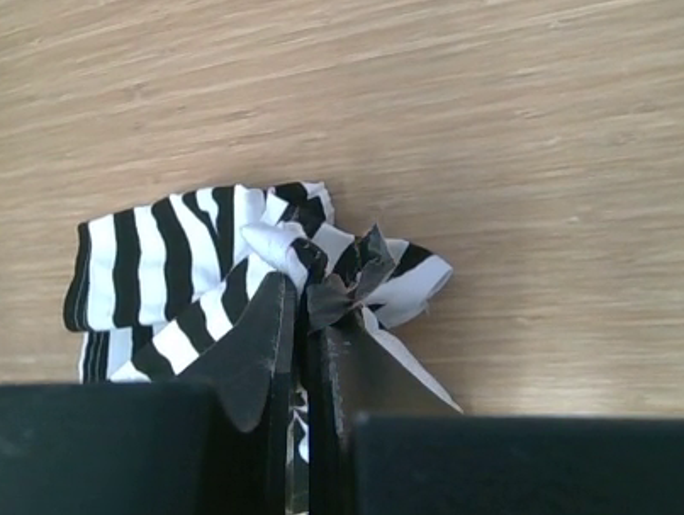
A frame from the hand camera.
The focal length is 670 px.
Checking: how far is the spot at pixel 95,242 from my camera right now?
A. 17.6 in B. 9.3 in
A
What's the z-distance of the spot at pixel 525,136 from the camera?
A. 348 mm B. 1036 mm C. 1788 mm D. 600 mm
A
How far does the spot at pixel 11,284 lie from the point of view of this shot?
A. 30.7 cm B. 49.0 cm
B
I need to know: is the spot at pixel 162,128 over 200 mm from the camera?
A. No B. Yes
B
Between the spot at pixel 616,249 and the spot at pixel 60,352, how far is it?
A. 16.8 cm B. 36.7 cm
B
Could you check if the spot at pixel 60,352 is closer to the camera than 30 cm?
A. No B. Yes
A
